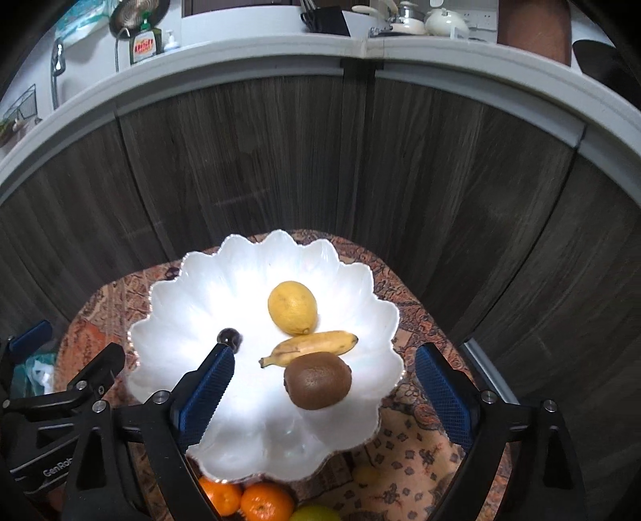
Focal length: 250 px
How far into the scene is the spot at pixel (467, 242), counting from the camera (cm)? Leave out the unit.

29.4

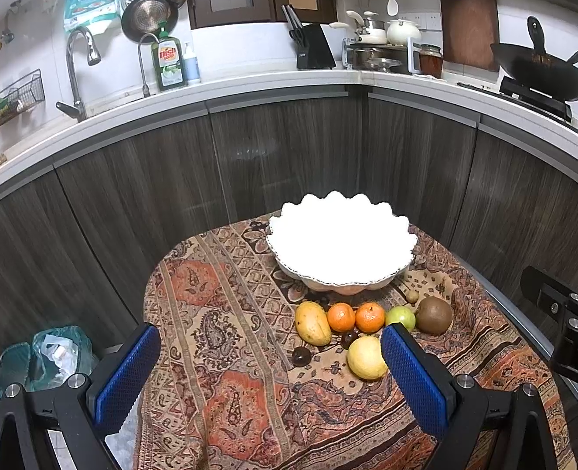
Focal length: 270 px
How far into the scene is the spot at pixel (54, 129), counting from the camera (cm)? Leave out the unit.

70.6

